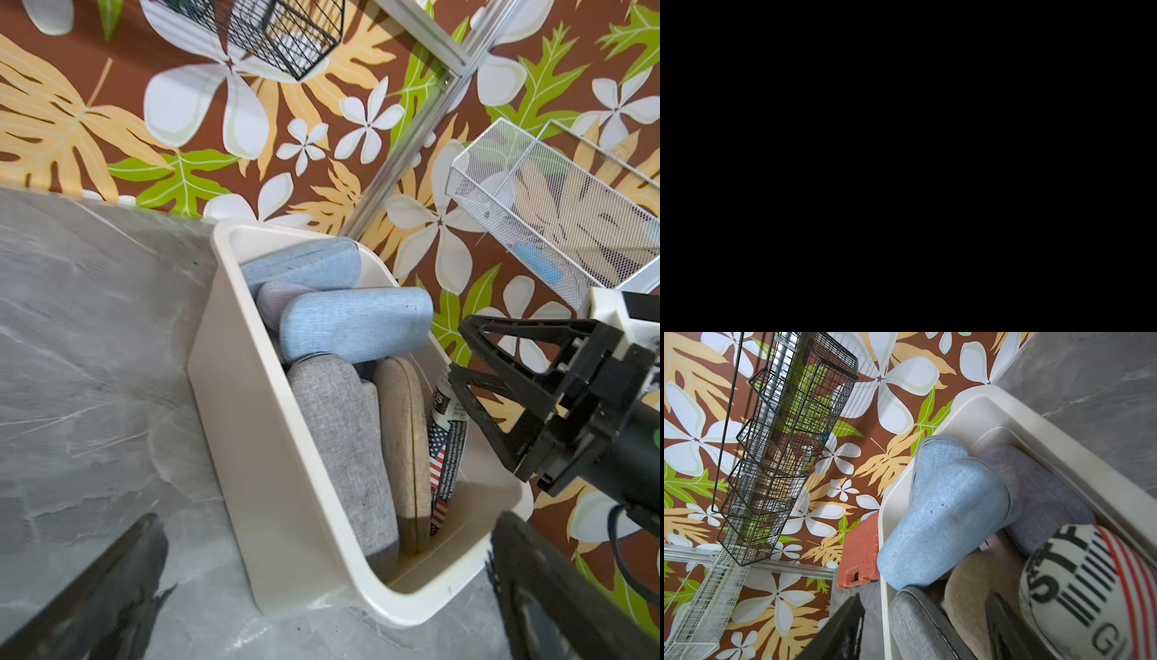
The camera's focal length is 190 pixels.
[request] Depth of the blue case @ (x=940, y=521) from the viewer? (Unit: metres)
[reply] 0.144 meters
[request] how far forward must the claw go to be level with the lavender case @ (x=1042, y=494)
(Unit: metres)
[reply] 0.092 meters
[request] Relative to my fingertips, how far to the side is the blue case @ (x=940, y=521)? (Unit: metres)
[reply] right 0.017 meters
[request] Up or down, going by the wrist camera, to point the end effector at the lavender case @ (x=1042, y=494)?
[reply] up
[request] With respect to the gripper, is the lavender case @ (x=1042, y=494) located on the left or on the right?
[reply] right
